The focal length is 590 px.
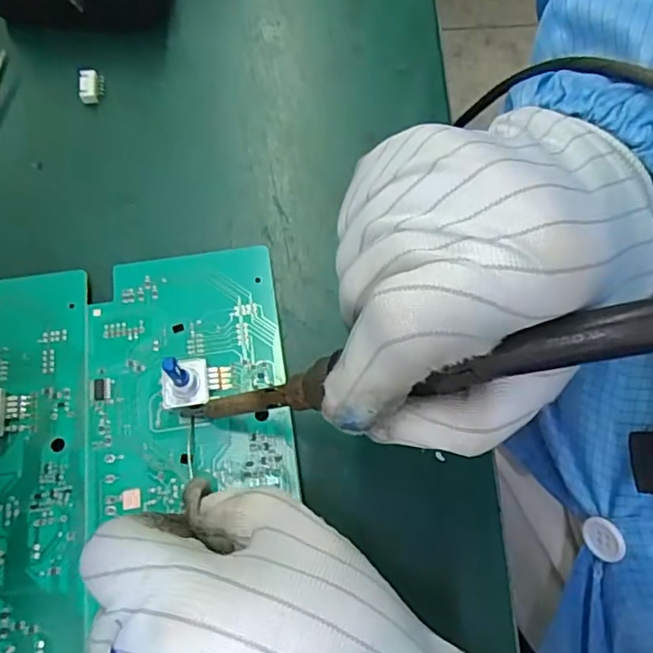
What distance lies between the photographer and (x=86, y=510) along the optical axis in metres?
0.23

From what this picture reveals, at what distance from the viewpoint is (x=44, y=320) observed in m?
0.26

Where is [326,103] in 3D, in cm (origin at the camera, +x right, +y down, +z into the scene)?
(0.0, -11.5, 30.6)

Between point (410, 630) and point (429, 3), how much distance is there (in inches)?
12.08

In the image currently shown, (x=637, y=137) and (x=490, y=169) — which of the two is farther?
(x=637, y=137)

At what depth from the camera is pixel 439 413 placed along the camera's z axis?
0.17 m

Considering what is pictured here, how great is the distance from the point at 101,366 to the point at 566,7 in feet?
0.78

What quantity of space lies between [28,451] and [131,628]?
0.11 metres

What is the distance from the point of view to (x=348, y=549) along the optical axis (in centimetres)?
18.1

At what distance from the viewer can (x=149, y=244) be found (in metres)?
0.27

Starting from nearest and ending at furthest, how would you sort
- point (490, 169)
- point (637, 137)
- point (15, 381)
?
1. point (490, 169)
2. point (637, 137)
3. point (15, 381)

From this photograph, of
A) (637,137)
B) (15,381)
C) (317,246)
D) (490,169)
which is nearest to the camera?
(490,169)

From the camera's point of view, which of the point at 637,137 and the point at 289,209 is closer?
the point at 637,137

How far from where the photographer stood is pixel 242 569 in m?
0.16

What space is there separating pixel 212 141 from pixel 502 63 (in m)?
1.13

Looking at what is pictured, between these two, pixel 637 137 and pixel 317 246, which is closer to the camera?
pixel 637 137

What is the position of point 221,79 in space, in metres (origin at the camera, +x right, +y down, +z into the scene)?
(-0.055, -0.130, 0.312)

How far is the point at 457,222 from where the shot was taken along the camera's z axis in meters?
0.15

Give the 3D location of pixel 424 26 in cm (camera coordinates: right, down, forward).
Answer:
(5.2, -16.1, 31.8)

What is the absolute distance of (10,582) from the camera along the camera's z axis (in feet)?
0.71

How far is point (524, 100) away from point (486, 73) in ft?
3.70

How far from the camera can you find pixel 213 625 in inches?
5.77

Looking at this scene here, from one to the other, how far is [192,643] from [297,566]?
34mm
